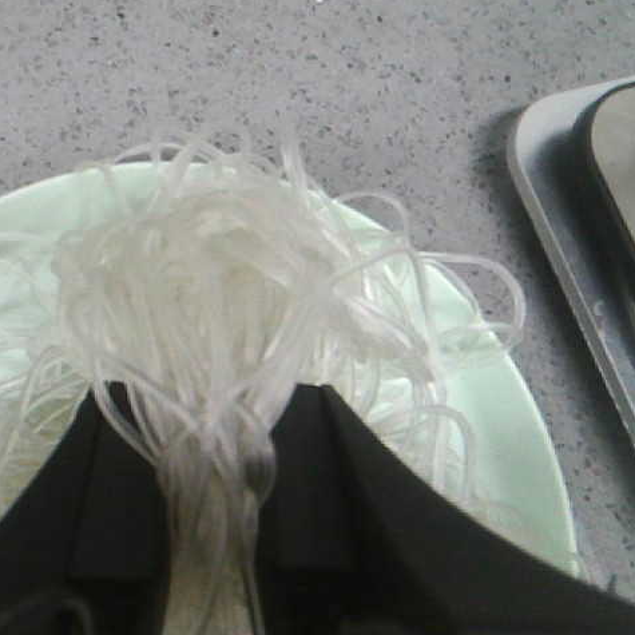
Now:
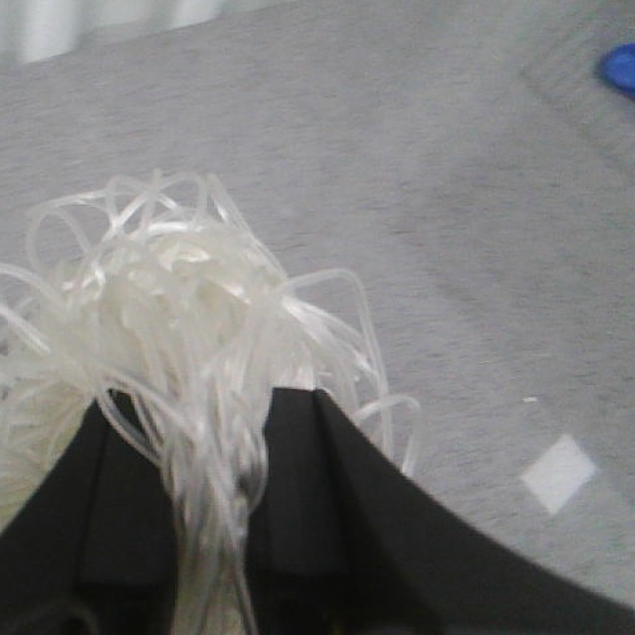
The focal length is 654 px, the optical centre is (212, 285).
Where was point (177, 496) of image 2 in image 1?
moved
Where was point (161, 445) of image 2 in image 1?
moved
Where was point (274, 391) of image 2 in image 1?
moved
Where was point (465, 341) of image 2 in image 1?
out of view
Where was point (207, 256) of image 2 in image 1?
moved
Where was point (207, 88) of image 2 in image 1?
out of view
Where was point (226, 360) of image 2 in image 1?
moved
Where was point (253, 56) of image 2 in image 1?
out of view
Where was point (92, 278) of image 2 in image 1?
moved
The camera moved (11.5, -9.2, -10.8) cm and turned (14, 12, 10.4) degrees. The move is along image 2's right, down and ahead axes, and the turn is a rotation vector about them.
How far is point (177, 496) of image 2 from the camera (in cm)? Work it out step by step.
In image 1: it moved, so can't triangulate
Depth ≈ 9.1 cm
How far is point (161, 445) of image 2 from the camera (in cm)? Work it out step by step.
In image 1: it moved, so can't triangulate
Depth ≈ 9.6 cm
